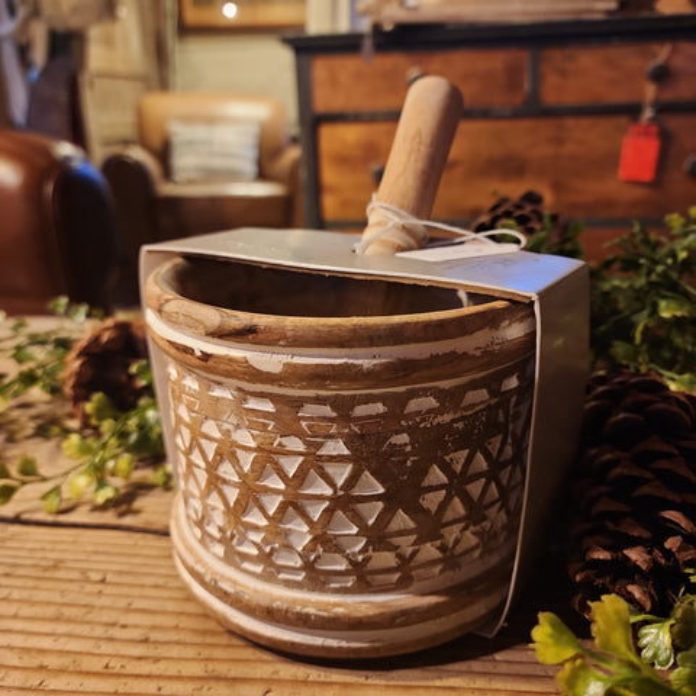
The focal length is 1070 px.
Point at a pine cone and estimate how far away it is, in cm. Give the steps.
Position in the image: (105, 366)
Edge pixels: (74, 413), (135, 321)
Size in pixels = sqrt((135 - 74)^2 + (413 - 321)^2) = 110 px
True size ≈ 5.1 cm
Distance from the camera = focal length * true size / size in pixels = 1070 * 5.1 / 110 = 49.6 cm
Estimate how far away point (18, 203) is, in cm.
66.7
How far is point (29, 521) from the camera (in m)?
0.42
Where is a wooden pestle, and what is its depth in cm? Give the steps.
Position in the image: (415, 163)
Edge pixels: (383, 254), (442, 77)
Size in pixels = sqrt((442 - 383)^2 + (254 - 77)^2) = 187 px
True size ≈ 7.1 cm
Distance from the camera = focal length * true size / size in pixels = 1070 * 7.1 / 187 = 40.6 cm
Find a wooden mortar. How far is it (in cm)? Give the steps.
Position in the image: (341, 451)
Edge pixels: (228, 260), (454, 634)
Size in pixels = sqrt((454 - 228)^2 + (634 - 260)^2) = 437 px
True size ≈ 13.8 cm
Distance from the camera = focal length * true size / size in pixels = 1070 * 13.8 / 437 = 33.8 cm
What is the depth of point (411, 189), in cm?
40.4
